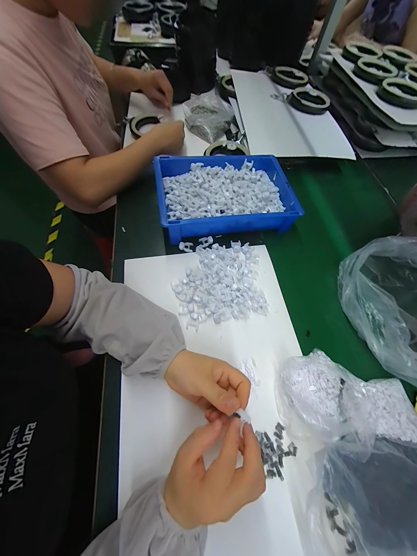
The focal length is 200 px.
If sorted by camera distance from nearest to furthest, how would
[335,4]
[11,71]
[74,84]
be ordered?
[11,71] < [74,84] < [335,4]

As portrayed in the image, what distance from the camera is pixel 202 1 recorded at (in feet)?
2.098

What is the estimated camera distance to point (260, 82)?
0.687 meters

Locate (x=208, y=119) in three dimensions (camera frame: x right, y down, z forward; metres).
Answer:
(0.001, -0.462, 0.595)

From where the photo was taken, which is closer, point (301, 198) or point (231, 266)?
point (231, 266)

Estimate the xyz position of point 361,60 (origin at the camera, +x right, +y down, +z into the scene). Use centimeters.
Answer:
(48.0, -68.5, 64.1)

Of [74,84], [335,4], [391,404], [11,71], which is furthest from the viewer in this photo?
[335,4]

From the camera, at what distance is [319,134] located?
2.263ft

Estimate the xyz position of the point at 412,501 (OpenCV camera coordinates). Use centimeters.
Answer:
(25.3, 27.7, 25.3)

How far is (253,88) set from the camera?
0.663m

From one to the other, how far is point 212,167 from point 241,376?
1.481 feet

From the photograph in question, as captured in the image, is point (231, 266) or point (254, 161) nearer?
point (231, 266)

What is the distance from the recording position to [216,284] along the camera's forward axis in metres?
0.390

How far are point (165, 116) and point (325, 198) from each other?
1.891ft

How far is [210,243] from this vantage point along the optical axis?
448 millimetres

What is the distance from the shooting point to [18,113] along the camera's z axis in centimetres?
36.7

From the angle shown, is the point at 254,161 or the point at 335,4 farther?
the point at 335,4

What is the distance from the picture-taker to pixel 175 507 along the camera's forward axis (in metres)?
0.211

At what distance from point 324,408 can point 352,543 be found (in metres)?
0.142

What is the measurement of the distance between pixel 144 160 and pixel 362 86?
725mm

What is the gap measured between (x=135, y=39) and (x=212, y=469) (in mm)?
1225

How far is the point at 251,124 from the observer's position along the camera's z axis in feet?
2.232

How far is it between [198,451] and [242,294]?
0.241 metres
